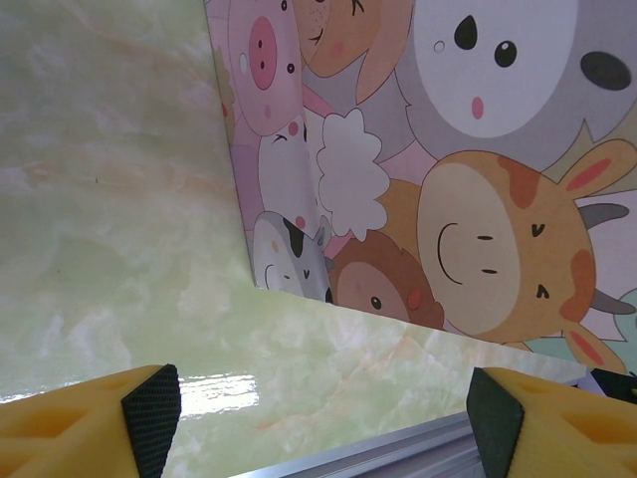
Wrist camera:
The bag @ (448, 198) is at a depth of 11.2 cm.
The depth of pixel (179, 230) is 18.3 cm.
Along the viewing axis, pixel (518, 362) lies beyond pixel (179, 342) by 27.4 cm.
